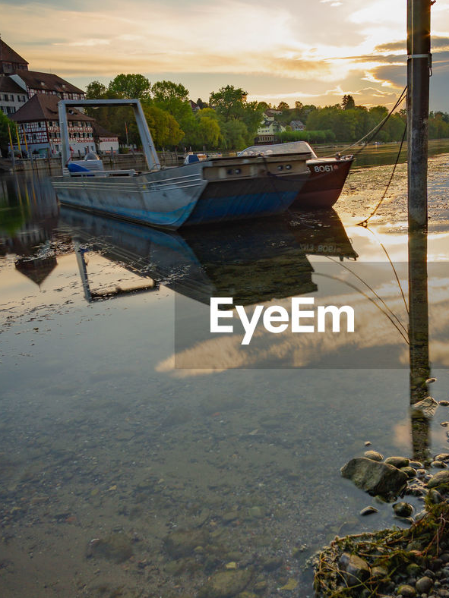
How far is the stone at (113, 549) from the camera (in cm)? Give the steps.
Edges: (87, 548), (133, 548)
Physical span ≈ 27.0 cm
Span in pixels = 133 - 87 = 46 px
Focal length ≈ 530 px
Depth = focal length × physical span / span in pixels = 530 × 27.0 / 46 = 311.1 cm
